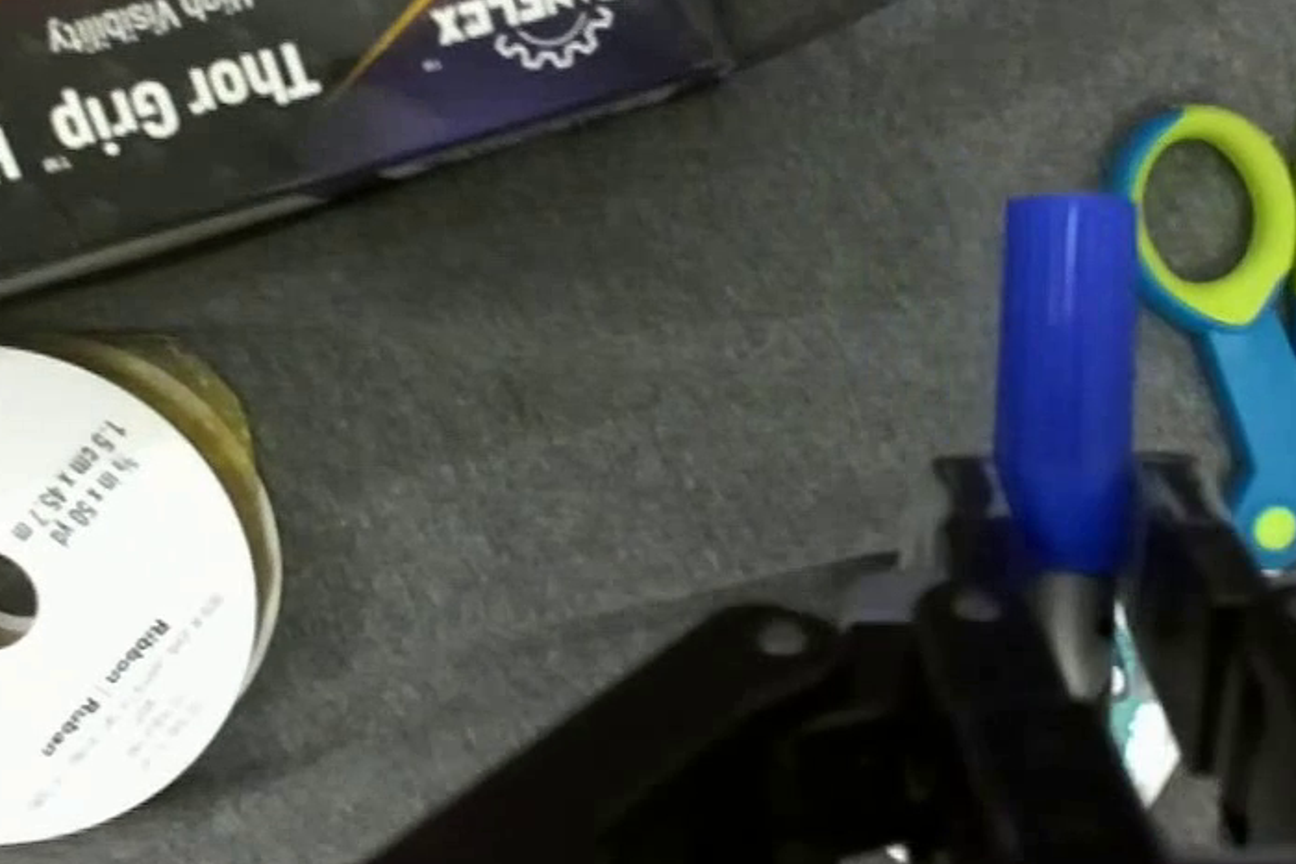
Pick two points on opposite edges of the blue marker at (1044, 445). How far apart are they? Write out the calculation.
Real span ≈ 1.7 cm
Opposite edges: (995, 444), (1132, 447)
Span in the image = sqrt((1132 - 995)^2 + (447 - 444)^2) = 137 px
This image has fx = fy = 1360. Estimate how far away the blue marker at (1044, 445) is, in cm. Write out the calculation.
Depth = focal length * real span / span in the image = 1360 * 1.7 / 137 = 16.9 cm
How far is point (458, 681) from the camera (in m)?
0.297
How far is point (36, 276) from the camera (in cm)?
22.5
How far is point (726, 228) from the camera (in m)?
0.289
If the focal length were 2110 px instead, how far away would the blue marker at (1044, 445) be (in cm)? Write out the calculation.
Depth = focal length * real span / span in the image = 2110 * 1.7 / 137 = 26.2 cm
